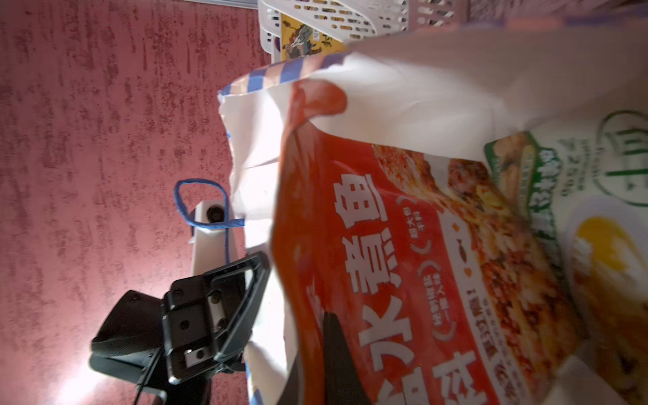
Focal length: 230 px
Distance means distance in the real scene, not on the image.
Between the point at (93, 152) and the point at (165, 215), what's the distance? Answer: 18.8 cm
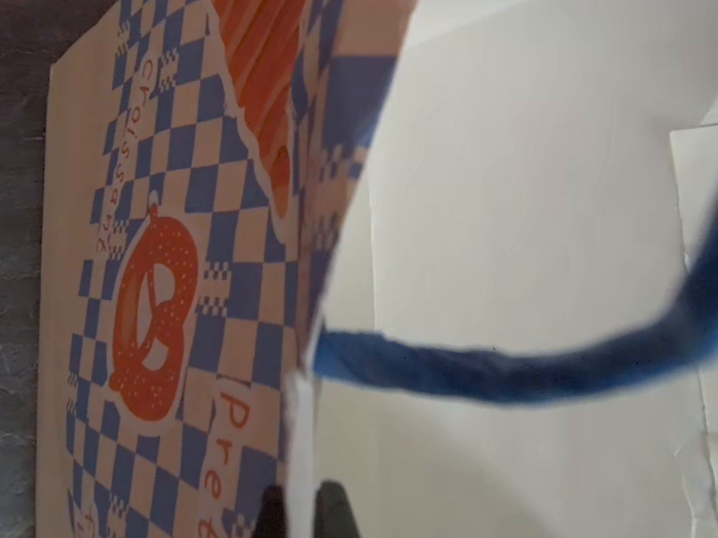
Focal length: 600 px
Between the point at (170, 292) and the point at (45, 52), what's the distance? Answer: 22.6 cm
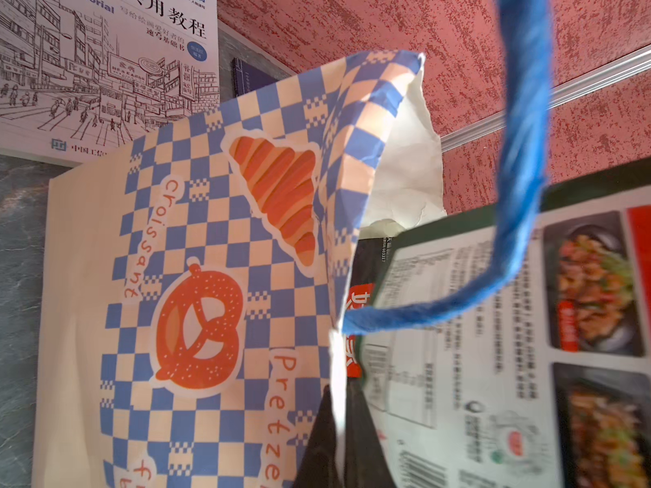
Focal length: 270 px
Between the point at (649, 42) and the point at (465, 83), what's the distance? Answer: 36.6 cm
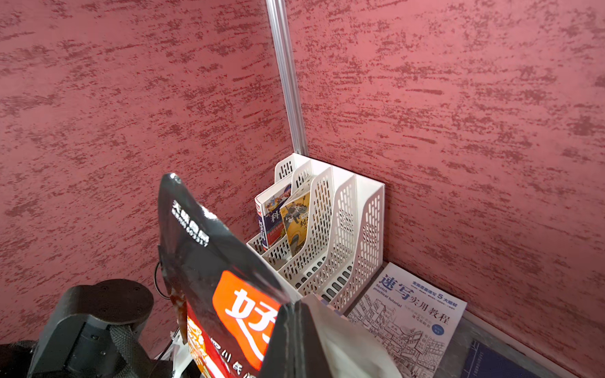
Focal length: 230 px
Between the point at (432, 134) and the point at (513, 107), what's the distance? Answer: 11.9 cm
